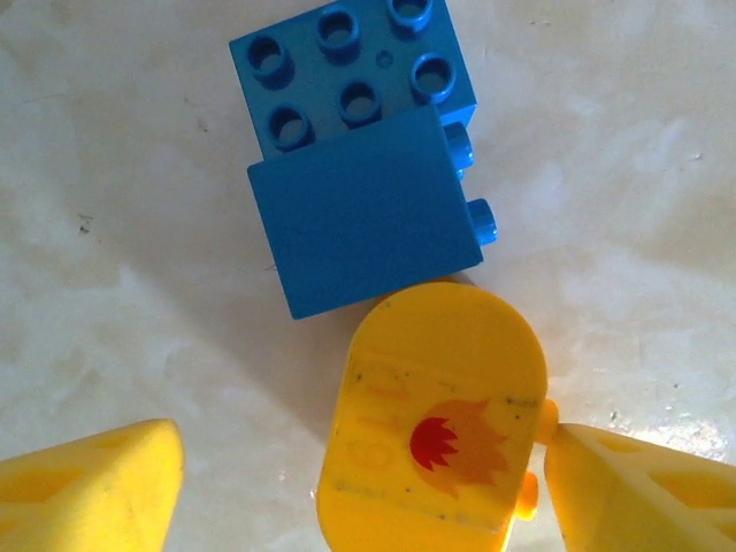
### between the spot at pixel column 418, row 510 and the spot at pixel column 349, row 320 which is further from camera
the spot at pixel column 349, row 320

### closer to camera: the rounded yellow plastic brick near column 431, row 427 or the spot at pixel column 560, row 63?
the rounded yellow plastic brick near column 431, row 427

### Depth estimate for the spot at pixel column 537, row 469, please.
0.115 m

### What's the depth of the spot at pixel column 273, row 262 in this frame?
0.120 m

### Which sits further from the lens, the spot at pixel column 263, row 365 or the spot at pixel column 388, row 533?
the spot at pixel column 263, row 365

